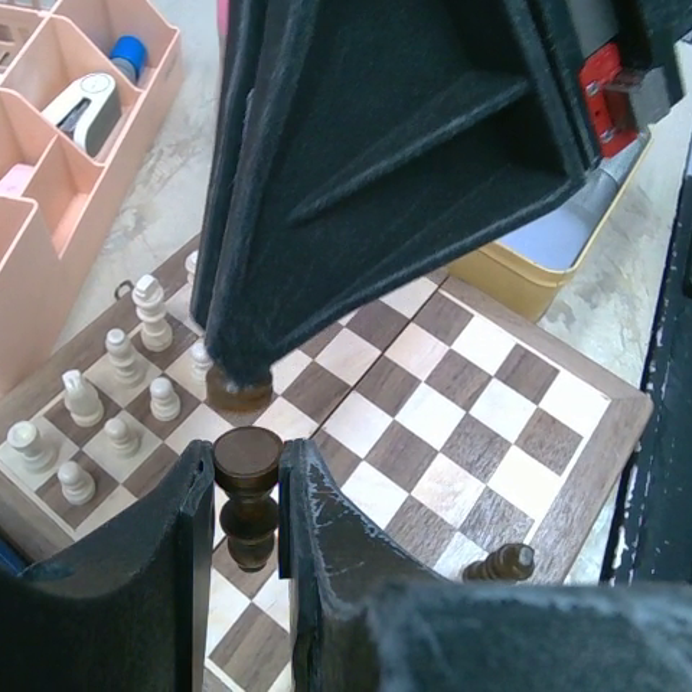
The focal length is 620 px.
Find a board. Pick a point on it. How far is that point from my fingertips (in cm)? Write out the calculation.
Where the fingertips would meet: at (259, 457), depth ≈ 14.8 cm
Board: at (475, 428), depth ≈ 34.4 cm
Forward = object depth - fingertip depth = 34.4 - 14.8 = 19.6 cm
Right of the fingertips ≈ 11.0 cm
Down from the fingertips ≈ 1.8 cm
Total distance = √(forward² + right² + down²) = √(19.6² + 11.0² + 1.8²) = 22.5 cm
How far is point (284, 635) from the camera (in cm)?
28.3
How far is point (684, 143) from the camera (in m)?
0.527
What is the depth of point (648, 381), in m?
0.398
